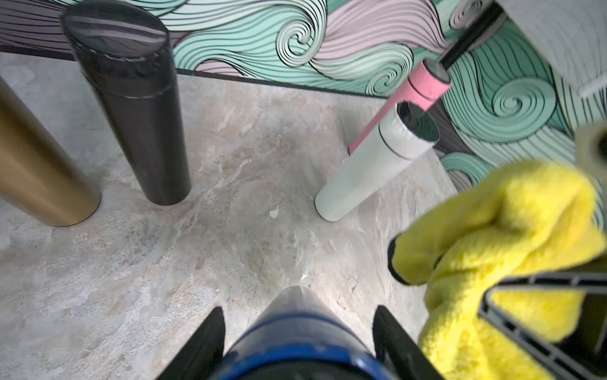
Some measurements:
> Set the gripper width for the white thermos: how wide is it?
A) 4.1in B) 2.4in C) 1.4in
B
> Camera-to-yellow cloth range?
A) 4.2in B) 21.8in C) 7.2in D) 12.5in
A
